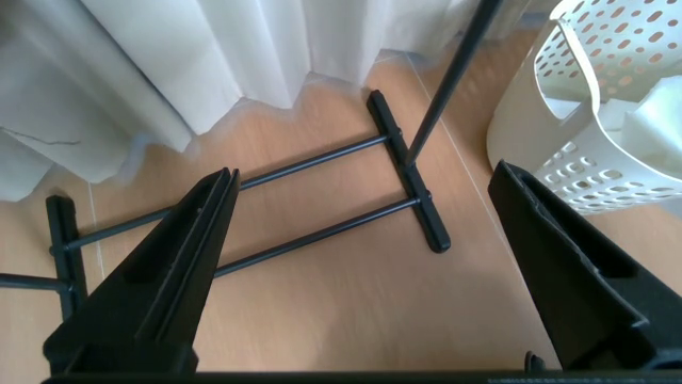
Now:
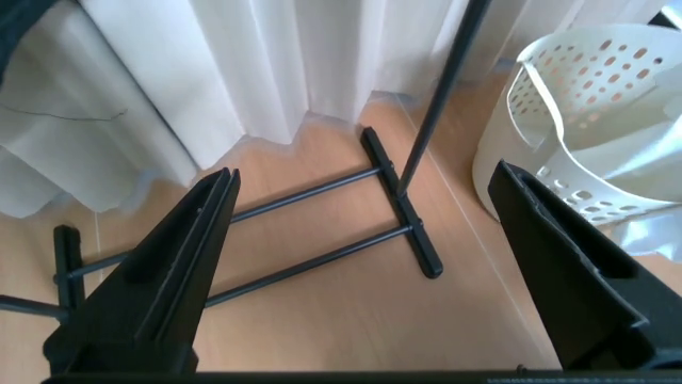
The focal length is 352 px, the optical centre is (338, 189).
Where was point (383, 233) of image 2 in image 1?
[389, 205]
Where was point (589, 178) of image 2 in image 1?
[622, 157]
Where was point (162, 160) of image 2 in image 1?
[154, 128]
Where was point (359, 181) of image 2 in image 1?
[365, 150]
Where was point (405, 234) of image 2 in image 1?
[412, 206]
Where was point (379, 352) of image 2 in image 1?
[383, 327]
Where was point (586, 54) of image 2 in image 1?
[628, 9]
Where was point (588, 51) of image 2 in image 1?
[631, 5]
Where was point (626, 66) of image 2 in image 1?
[672, 23]
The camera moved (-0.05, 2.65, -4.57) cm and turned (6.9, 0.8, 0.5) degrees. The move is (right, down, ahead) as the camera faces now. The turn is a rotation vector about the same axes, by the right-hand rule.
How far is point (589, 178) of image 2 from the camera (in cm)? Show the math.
Same point in image 1: (622, 157)
Lens distortion: small
Without the rotation = (622, 157) rotated by (-6.9, -0.8, -0.5) degrees = (613, 197)
Parallax in x = 613 - 589 = 24 px
Pixels from centre = 613 - 338 = 275 px
Depth = (focal length × move right - pixels from centre × move ahead) / parallax = (352 × (-0.05) - 275 × (-4.57)) / 24 = (-17.6 - (-1256.75)) / 24 = 1239.15 / 24 = 51.6 cm
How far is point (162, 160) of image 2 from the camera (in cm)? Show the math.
Same point in image 1: (154, 128)
Lens distortion: small
Without the rotation = (154, 128) rotated by (-6.9, -0.8, -0.5) degrees = (150, 172)
Parallax in x = 150 - 162 = -12 px
Pixels from centre = 150 - 338 = -188 px
Depth = (focal length × move right - pixels from centre × move ahead) / parallax = (352 × (-0.05) - (-188) × (-4.57)) / (-12) = (-17.6 - 859.16) / (-12) = -876.76 / (-12) = 73.1 cm
